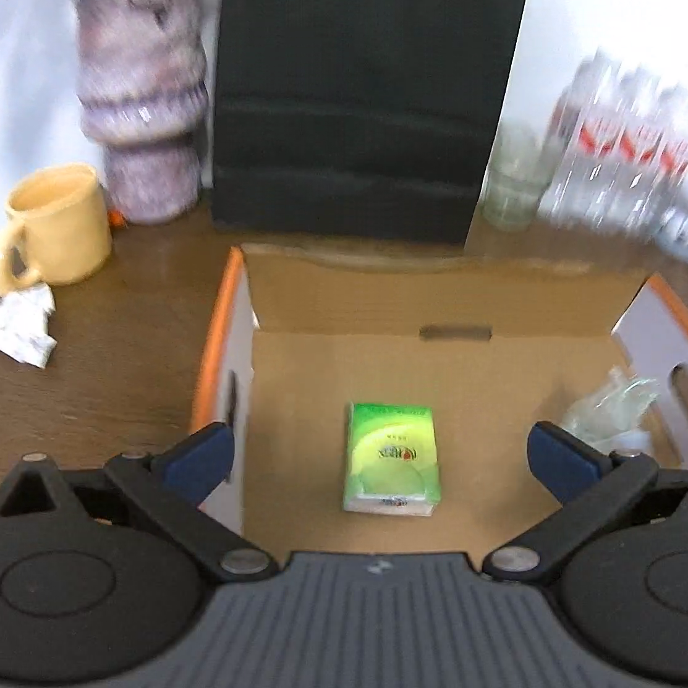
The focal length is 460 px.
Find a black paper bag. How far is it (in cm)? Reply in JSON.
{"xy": [372, 72], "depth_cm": 35.5}
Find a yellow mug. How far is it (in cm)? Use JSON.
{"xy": [57, 225], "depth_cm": 31.0}
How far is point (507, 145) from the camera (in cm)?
49.1
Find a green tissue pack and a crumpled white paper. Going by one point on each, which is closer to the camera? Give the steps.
Green tissue pack: at (392, 457), depth: about 24.7 cm
Crumpled white paper: at (7, 324), depth: about 27.6 cm
Depths: 24.7 < 27.6
Answer: green tissue pack
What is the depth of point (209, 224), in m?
0.440
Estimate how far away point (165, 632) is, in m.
0.041
